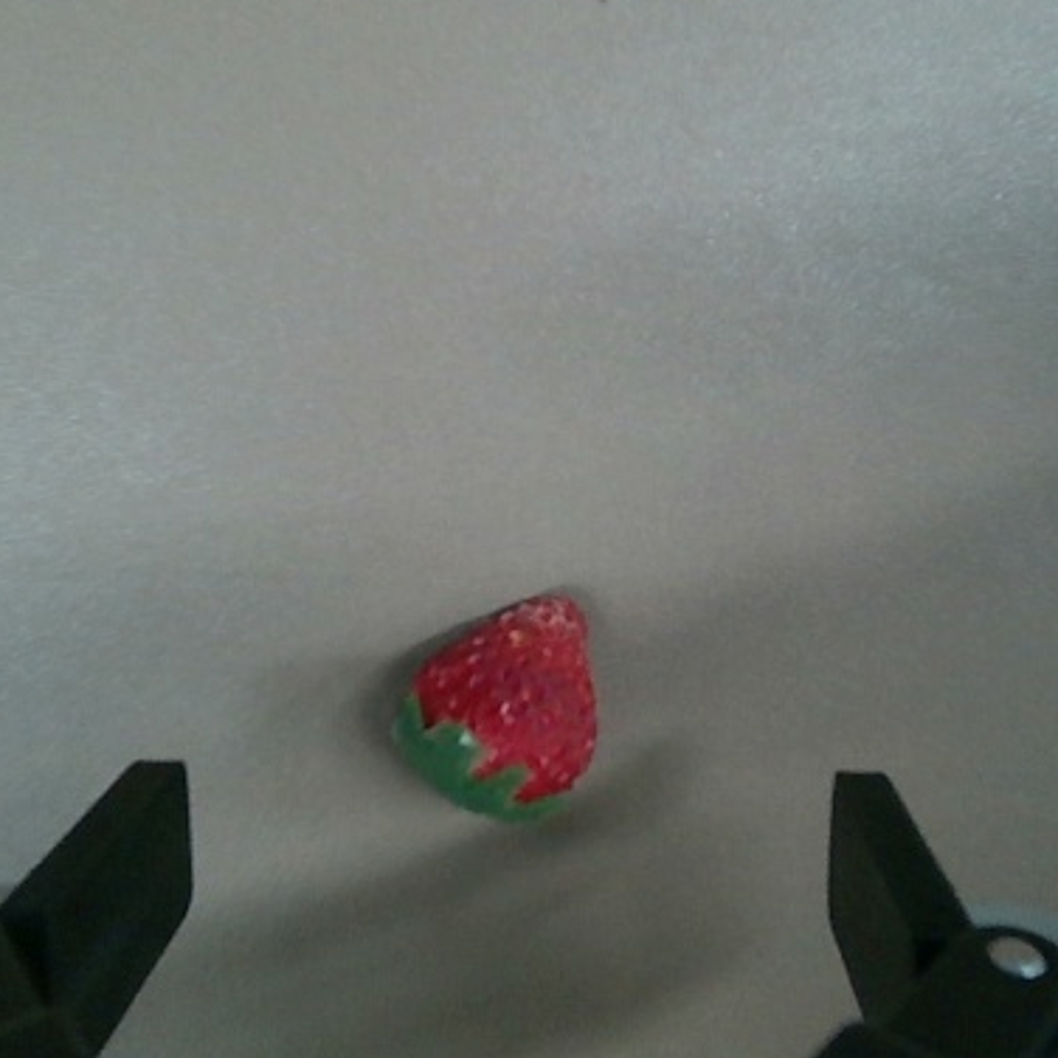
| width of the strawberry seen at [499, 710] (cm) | 3.1 |
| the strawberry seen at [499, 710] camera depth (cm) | 17.0 |
